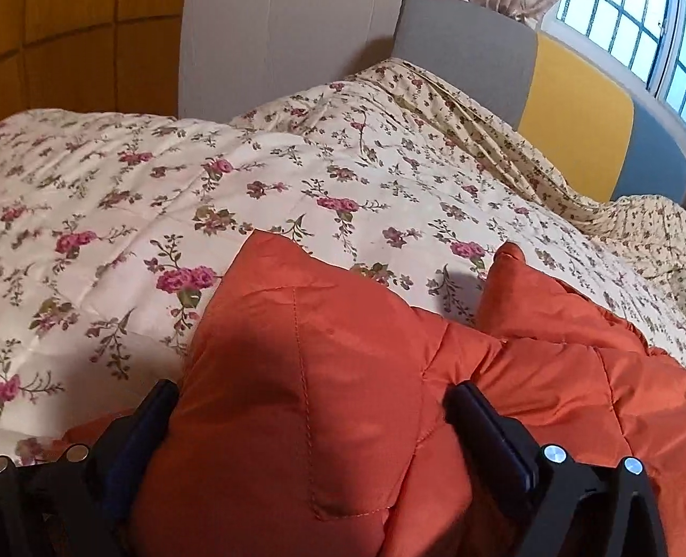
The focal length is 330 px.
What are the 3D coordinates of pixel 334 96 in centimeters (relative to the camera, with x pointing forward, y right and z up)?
(54.0, -1.0, 34.0)

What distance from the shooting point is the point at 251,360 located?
0.088m

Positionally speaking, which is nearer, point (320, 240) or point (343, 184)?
point (320, 240)

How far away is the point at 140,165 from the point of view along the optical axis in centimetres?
22.6

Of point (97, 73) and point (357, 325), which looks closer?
point (357, 325)

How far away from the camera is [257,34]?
3.334ft

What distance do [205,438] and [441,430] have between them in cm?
6.9

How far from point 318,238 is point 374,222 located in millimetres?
50

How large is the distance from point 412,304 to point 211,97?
1496 mm

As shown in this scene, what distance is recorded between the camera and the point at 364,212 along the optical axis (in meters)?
0.238

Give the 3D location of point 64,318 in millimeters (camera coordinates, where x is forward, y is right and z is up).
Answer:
(118, -139, -18)

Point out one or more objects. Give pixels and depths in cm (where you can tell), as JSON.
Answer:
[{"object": "barred window", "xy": [659, 30]}, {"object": "flowered quilt", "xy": [51, 237], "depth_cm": 15.2}, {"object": "orange quilted puffer jacket", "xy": [584, 381], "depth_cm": 10.4}]

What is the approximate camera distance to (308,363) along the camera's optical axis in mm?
87

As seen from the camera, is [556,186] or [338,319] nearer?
[338,319]

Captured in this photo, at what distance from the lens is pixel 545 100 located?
2.218 ft

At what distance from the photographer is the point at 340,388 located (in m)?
0.084

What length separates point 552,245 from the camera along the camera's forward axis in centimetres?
30.1

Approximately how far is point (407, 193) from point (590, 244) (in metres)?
0.515
